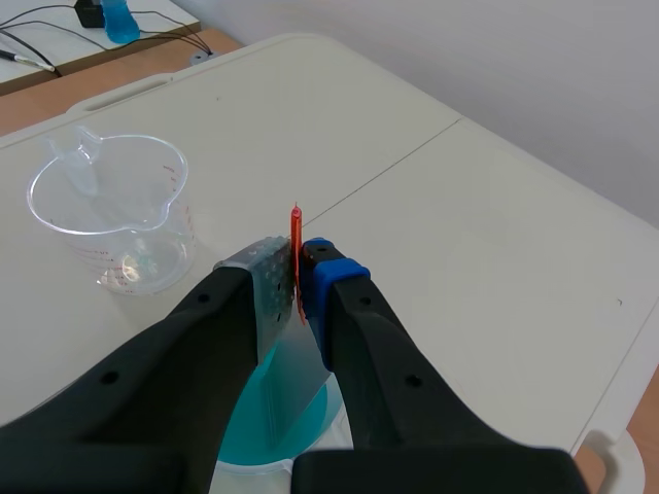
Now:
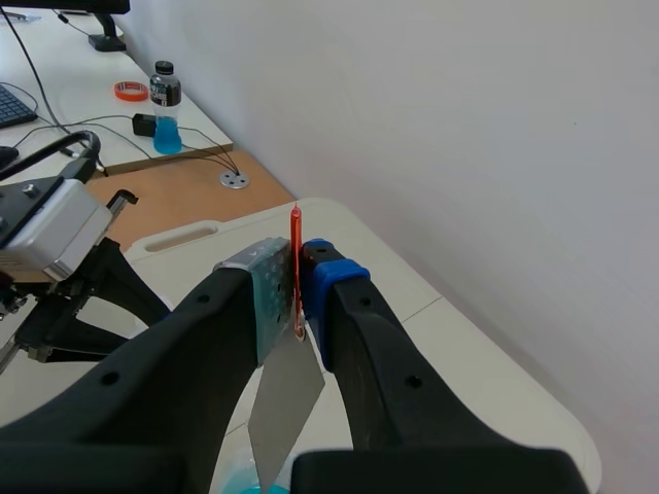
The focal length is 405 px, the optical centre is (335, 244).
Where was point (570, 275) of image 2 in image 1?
[631, 59]
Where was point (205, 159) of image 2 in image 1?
[171, 42]
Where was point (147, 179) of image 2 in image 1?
[108, 73]
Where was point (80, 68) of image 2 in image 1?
out of view
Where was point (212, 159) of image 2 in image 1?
[179, 40]
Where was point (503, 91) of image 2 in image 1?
out of view
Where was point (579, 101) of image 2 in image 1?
out of view
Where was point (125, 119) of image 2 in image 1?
[66, 10]
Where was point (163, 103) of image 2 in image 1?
out of view
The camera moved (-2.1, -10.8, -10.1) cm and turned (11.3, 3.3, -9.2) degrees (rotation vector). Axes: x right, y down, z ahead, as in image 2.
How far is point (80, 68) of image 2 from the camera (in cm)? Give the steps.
In image 1: out of view, so can't triangulate
Depth by eye ~ 123.3 cm
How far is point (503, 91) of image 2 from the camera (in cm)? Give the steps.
In image 1: out of view, so can't triangulate
Depth by eye ~ 58.3 cm
